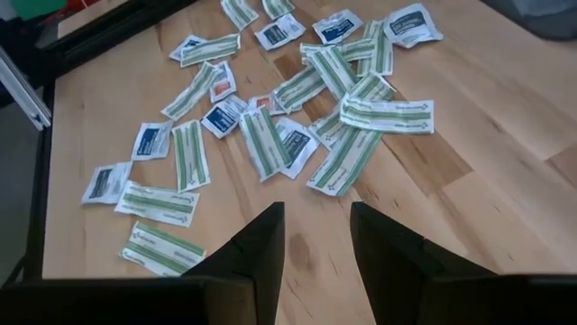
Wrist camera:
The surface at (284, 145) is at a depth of 11 inches.
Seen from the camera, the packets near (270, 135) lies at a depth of 12 inches.
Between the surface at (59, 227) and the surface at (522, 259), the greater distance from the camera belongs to the surface at (59, 227).
